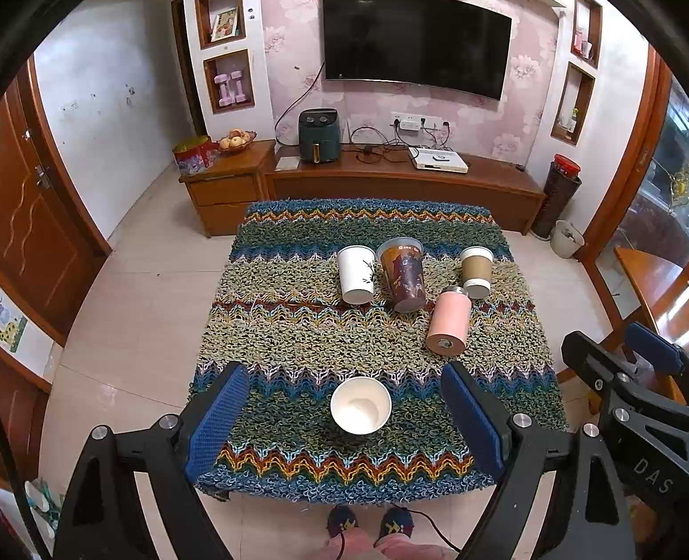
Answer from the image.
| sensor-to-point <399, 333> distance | 18 inches |
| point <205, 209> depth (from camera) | 56 inches |
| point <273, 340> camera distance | 17 inches |
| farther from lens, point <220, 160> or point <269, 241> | Point <220, 160> |
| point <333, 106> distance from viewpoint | 56 inches |
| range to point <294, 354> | 17 inches |
